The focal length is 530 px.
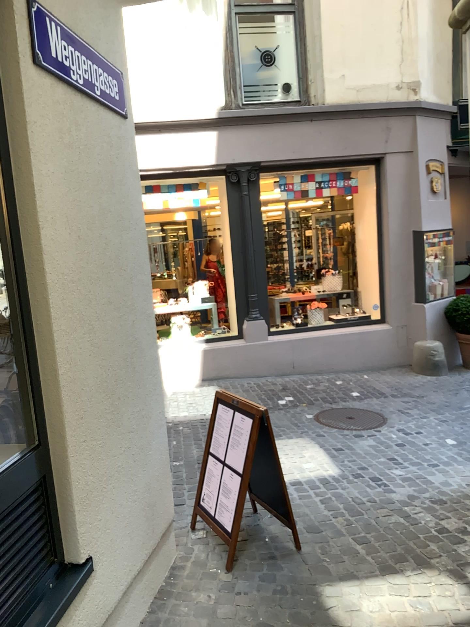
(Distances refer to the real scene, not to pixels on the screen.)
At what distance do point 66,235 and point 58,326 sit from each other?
32 cm

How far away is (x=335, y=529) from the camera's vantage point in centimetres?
310

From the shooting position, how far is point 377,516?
3229mm

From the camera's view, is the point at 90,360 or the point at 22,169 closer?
the point at 22,169

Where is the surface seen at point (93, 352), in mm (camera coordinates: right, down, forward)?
(-547, 157, 2010)

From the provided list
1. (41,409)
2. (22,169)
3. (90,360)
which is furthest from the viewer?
(90,360)

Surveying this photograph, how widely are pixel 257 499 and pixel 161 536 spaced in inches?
21.4

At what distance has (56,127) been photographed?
1.82 m

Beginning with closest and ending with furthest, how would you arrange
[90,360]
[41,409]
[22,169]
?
[22,169], [41,409], [90,360]

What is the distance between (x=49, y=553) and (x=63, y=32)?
5.93 feet

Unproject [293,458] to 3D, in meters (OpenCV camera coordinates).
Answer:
(0.47, 1.18, 4.23)

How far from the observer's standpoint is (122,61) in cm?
249

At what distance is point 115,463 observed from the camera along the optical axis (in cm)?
213

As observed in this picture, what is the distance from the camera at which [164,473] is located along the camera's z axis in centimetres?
283

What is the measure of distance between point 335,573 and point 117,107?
2491 mm

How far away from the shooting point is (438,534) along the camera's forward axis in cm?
298

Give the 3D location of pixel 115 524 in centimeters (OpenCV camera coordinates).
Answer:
(-48, 85, 209)

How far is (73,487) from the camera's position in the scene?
179 centimetres

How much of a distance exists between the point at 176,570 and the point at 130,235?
1.72 metres

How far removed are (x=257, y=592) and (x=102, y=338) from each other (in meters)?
1.46

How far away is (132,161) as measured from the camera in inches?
99.1
